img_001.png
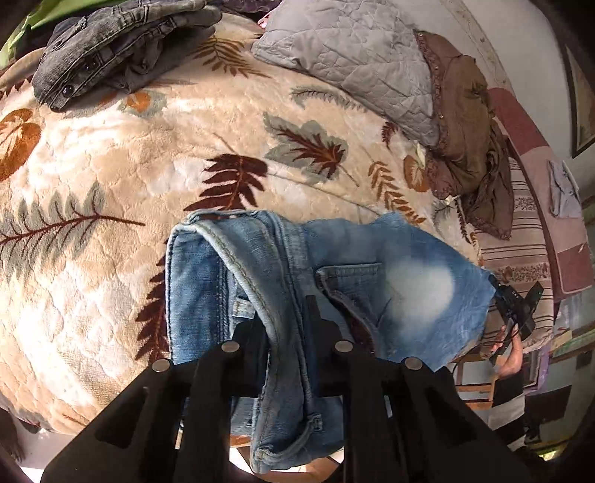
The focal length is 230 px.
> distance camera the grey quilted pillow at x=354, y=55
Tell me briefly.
Depth: 332 millimetres.
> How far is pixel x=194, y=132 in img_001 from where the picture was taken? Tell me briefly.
Estimated at 198 millimetres.
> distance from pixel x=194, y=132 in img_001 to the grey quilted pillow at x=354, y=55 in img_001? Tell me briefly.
Around 361 millimetres.
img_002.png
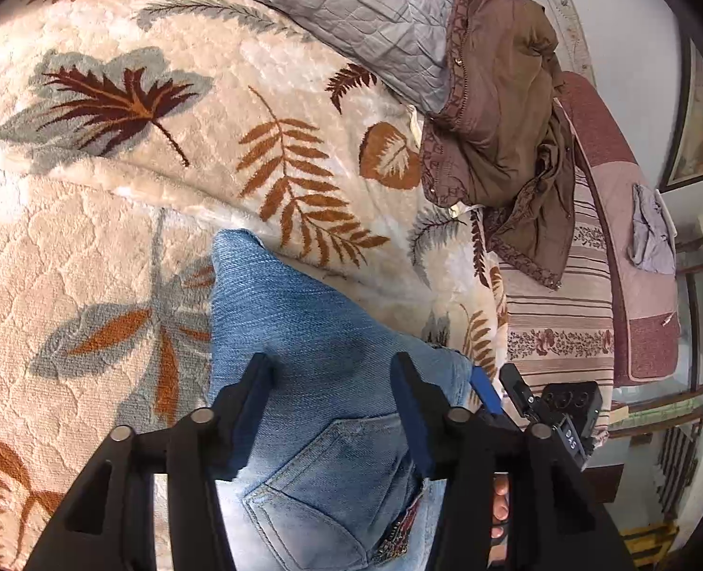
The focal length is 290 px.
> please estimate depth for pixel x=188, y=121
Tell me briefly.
Depth: 155 millimetres.
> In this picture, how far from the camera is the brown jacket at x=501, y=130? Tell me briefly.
That's 325 millimetres.
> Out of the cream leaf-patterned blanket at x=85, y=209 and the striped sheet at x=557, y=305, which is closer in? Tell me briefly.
Pretty sure it's the cream leaf-patterned blanket.
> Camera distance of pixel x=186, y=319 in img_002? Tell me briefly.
141 millimetres or so.
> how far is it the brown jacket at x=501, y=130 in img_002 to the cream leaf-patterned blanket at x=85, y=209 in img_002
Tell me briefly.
It's about 452 millimetres.
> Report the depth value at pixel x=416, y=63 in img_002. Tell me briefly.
About 310 millimetres from the camera.
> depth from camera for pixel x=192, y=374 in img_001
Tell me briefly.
Maybe 64 millimetres.
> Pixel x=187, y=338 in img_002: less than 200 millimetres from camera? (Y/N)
Y
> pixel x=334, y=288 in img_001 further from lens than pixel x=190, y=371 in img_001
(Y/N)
Y
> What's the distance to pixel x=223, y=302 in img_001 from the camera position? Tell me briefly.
About 149 millimetres from the camera.
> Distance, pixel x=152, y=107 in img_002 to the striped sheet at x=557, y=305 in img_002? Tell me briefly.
About 722 millimetres apart.
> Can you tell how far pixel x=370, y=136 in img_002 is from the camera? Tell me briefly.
About 322 millimetres from the camera.
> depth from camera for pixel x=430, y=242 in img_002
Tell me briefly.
Maybe 382 millimetres.
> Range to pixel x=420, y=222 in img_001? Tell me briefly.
It's roughly 407 millimetres from the lens.
